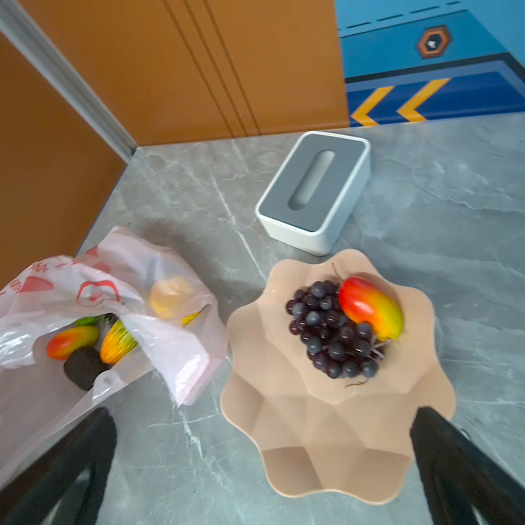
Would turning the camera left reduce the error in centring the red mango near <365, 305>?
[a] yes [b] no
[b]
If this photo were cut into a left photo and a right photo, which one, right or left, would the red mango mostly fit into?
[a] left [b] right
[b]
If the translucent pink crinkly plastic bag near <126, 283> were slid sideways to the farther side edge of the photo, which edge would it reach, right or left?
[a] right [b] left
[a]
Would pulling the translucent pink crinkly plastic bag near <126, 283> to the left bring it closer to the centre of the photo?
[a] yes [b] no
[b]
